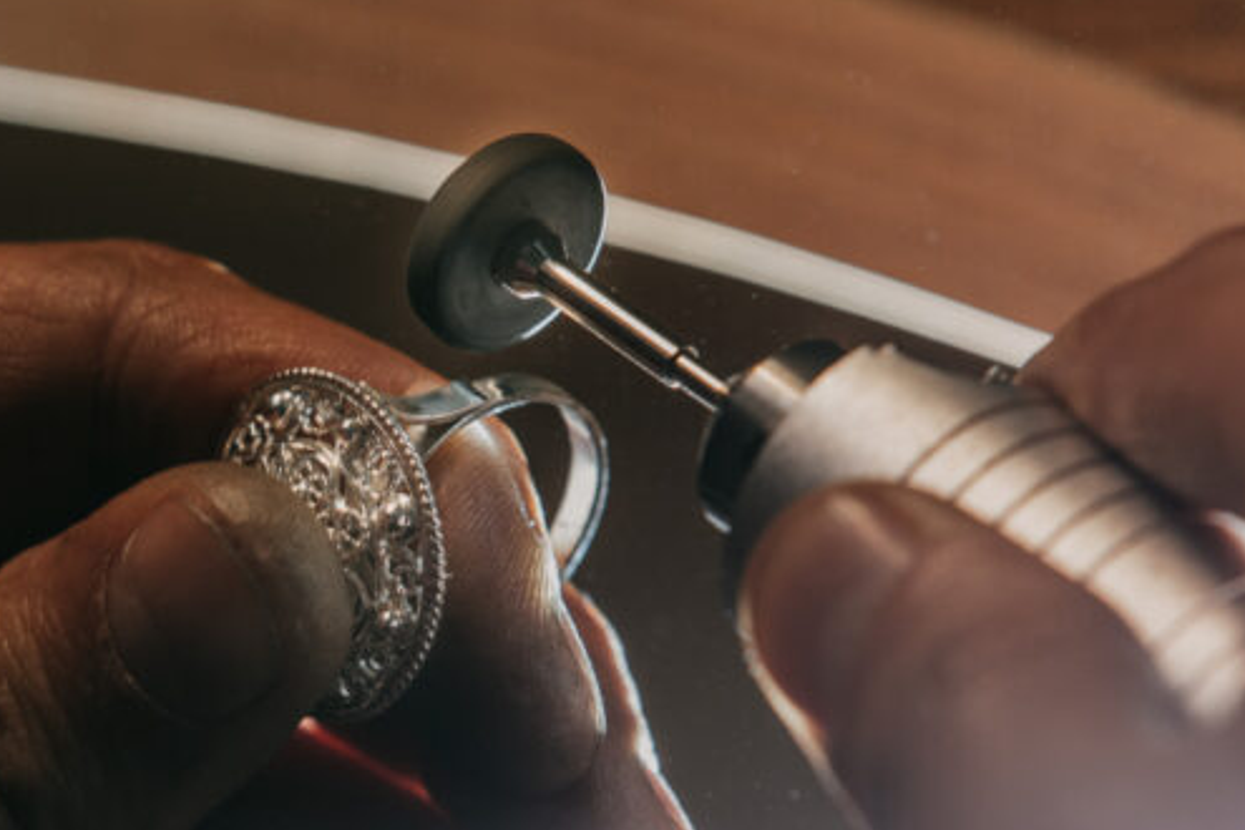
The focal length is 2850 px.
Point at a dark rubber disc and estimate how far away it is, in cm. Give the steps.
Pixel: (496, 232)
Endpoints: (433, 333), (569, 144)
Span in the image = sqrt((569 - 433)^2 + (333 - 144)^2) = 233 px
Actual span: about 1.9 cm
Depth = focal length * actual span / span in the image = 2850 * 1.9 / 233 = 23.2 cm
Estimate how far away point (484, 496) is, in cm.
25.8
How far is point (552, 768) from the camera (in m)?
0.264
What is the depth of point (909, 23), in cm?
24.8
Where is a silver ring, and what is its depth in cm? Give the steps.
Pixel: (401, 501)
Endpoints: (313, 708), (542, 378)
Span in the image = sqrt((542 - 313)^2 + (708 - 378)^2) = 402 px
Actual span: about 3.4 cm
Depth = focal length * actual span / span in the image = 2850 * 3.4 / 402 = 24.1 cm
